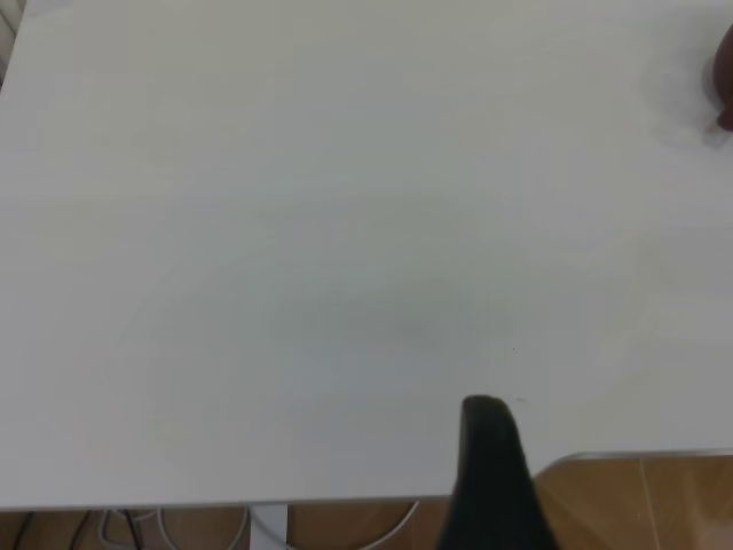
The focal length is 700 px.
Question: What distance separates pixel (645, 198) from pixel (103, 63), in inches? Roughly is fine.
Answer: about 19 inches

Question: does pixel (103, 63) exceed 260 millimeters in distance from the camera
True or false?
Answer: true

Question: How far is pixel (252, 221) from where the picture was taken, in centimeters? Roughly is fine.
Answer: about 55 centimeters

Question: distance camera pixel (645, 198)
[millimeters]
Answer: about 545 millimeters

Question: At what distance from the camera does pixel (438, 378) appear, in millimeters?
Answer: about 490 millimeters

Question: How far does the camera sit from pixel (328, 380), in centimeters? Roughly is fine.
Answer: about 49 centimeters

